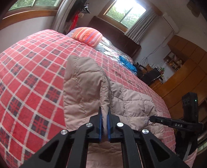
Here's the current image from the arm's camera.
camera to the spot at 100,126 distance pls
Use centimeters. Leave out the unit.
7.5
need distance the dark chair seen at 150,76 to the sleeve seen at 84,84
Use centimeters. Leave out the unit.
251.2
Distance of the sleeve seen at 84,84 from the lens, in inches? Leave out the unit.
5.0
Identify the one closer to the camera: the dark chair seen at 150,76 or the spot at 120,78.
spot at 120,78
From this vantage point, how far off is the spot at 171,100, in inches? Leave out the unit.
54.2
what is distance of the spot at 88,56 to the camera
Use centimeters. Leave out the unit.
45.3
